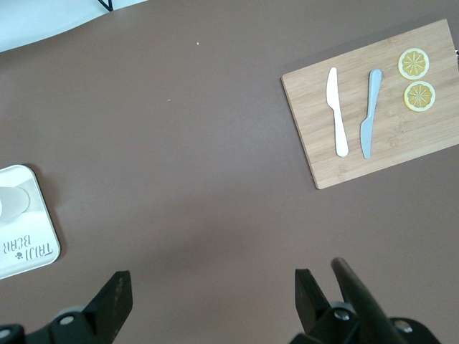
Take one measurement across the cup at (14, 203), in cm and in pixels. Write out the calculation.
Actual size ≈ 6.0 cm
Edges: (14, 187), (14, 216)
Size in pixels = 216 - 187 = 29 px
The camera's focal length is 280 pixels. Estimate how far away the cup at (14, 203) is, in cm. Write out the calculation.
Depth = focal length · actual size / size in pixels = 280 · 6.0 / 29 = 57.9 cm
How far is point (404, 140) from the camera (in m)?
0.544
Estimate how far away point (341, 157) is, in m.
0.547
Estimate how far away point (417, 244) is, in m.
0.566
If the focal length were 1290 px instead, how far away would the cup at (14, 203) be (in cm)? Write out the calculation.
Depth = focal length · actual size / size in pixels = 1290 · 6.0 / 29 = 266.9 cm
